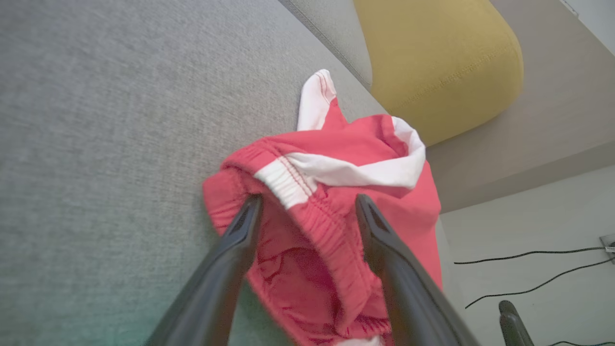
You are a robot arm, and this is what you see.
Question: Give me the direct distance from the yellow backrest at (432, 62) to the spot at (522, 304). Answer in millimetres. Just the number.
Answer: 805

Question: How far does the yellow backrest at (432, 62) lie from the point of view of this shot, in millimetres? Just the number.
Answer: 598

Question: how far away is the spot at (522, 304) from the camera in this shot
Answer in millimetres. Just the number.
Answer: 720

